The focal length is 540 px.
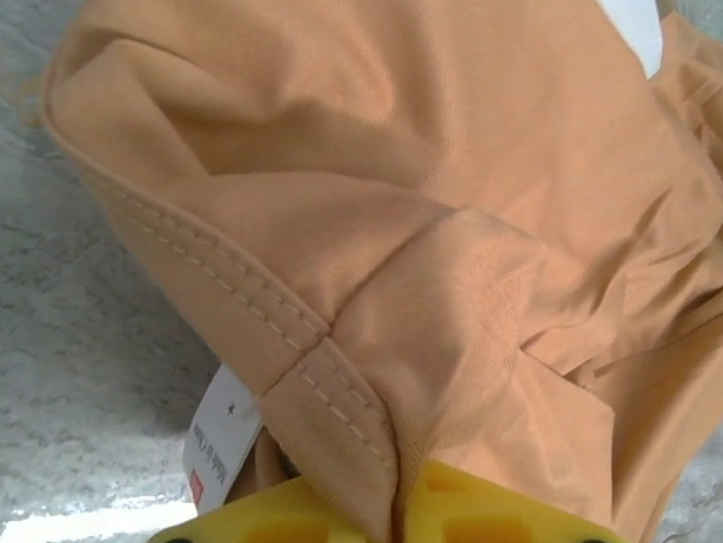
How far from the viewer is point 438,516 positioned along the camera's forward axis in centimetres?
6.8

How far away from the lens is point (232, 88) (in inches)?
3.92

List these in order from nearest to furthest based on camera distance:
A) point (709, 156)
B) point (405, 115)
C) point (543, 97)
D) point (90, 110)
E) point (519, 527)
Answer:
1. point (519, 527)
2. point (90, 110)
3. point (405, 115)
4. point (543, 97)
5. point (709, 156)

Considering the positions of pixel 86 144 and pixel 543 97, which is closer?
pixel 86 144

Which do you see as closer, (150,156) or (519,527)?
(519,527)

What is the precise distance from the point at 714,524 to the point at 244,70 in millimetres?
373

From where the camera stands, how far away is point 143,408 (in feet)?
0.441

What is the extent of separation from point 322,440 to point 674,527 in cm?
30.5

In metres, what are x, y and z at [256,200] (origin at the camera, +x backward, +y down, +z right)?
(-0.084, -0.011, -0.016)

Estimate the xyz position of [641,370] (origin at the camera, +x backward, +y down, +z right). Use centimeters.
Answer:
(-22.7, 4.3, 12.1)

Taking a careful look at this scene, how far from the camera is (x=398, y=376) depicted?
72mm

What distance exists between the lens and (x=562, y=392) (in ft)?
0.620

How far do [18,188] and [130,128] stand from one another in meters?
0.045

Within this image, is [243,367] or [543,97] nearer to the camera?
[243,367]

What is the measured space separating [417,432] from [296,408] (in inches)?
0.64

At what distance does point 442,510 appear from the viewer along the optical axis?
0.228 ft

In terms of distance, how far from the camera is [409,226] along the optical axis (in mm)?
82

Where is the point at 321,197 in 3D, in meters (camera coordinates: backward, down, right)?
(-0.086, -0.012, -0.006)

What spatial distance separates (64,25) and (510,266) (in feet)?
0.364

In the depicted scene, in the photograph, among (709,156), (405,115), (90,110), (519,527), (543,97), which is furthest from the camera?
(709,156)

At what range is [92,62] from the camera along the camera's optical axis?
9.1cm

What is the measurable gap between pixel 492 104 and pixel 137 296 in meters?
0.097

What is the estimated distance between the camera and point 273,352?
0.074m
